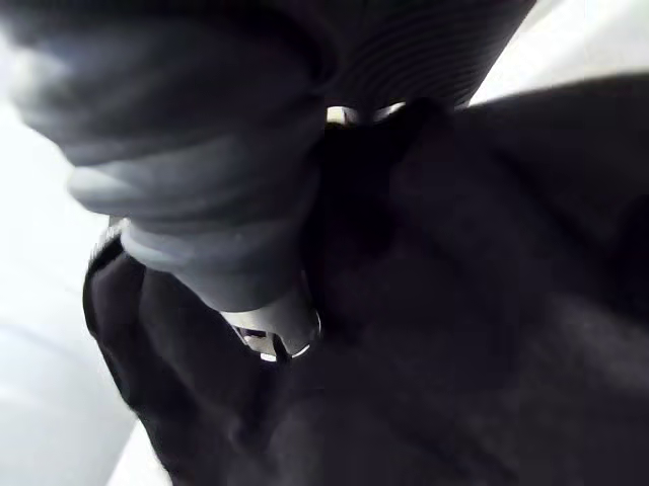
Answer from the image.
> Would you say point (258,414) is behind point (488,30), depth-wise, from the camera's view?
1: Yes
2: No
1
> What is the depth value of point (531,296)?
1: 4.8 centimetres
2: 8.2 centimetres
2
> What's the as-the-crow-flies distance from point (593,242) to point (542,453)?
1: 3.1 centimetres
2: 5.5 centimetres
2
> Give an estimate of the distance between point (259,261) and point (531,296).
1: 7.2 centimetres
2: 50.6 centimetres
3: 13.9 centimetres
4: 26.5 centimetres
1
